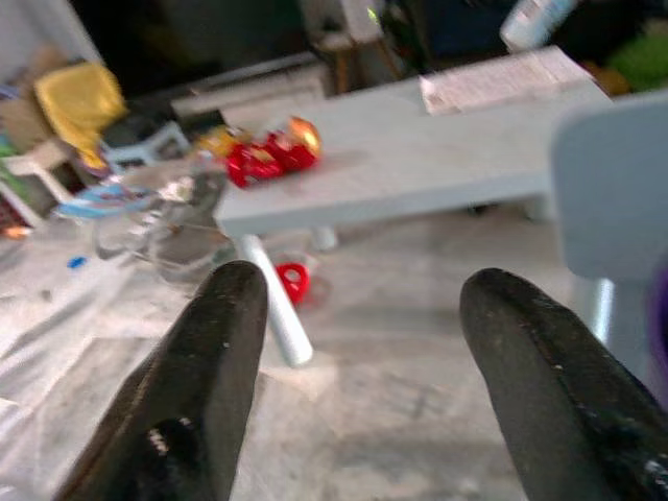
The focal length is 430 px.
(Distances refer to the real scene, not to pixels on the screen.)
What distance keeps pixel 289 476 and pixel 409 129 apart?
2.445 ft

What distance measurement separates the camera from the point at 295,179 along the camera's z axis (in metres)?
0.832

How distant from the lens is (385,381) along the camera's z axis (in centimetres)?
95.4

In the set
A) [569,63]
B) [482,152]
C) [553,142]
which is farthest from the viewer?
[569,63]

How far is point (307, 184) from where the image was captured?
803mm

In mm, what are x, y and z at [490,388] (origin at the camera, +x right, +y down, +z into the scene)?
(32, 29, 89)

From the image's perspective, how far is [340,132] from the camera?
0.943 m

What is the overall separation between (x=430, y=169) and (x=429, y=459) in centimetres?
54.7

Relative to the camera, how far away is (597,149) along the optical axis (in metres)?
0.403

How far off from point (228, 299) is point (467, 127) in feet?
2.684

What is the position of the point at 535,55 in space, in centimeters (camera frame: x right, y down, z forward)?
(45.8, -45.5, 97.0)

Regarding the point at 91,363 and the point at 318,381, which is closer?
the point at 318,381

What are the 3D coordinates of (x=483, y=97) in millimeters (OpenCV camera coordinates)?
(306, -325, 882)

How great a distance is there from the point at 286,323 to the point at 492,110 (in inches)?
24.64

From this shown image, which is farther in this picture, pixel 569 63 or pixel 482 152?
pixel 569 63

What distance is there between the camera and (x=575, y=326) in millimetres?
72

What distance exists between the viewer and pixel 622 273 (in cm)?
45.4

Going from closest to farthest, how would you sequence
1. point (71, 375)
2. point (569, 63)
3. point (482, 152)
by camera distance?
1. point (482, 152)
2. point (569, 63)
3. point (71, 375)

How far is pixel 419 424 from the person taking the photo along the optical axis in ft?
2.836

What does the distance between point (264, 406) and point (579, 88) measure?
3.110 feet

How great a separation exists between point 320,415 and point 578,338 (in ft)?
3.068

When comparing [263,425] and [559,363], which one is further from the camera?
[263,425]

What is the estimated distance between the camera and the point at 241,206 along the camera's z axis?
0.809 m
